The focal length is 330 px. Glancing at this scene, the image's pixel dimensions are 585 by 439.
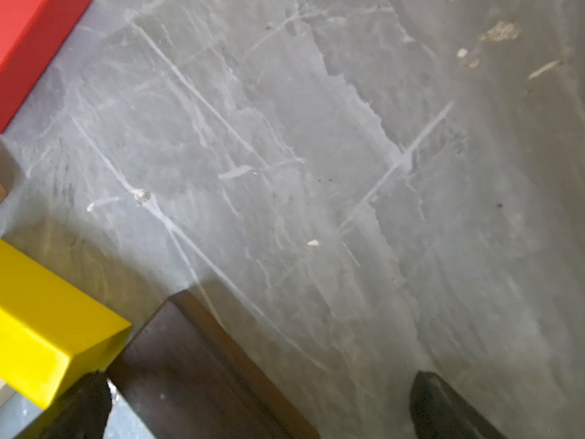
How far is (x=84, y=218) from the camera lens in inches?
4.16

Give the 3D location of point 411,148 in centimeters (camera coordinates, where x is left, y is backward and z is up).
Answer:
(-3.5, -10.5, 2.0)

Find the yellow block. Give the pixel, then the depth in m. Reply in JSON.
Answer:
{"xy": [1, 314], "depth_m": 0.078}

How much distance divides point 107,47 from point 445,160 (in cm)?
11.8

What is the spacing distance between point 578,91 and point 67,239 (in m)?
0.16

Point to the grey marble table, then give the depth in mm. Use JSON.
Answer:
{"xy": [432, 161], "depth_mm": 105}

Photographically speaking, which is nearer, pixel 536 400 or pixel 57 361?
pixel 57 361

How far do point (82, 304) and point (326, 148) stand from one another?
3.47 inches

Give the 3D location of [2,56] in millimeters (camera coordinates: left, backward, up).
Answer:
(96, -96, 50)

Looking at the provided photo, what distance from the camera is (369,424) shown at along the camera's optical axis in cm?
10.2

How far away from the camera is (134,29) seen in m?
0.11

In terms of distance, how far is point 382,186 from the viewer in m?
0.10

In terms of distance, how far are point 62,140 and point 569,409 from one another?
0.561 feet

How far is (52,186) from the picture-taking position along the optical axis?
0.349 feet

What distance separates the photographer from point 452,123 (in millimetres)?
105

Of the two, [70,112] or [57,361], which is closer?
[57,361]

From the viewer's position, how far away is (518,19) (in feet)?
0.35

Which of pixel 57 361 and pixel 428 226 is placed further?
pixel 428 226

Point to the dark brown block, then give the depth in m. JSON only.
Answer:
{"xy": [214, 396], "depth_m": 0.087}

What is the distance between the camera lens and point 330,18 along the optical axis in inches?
4.22
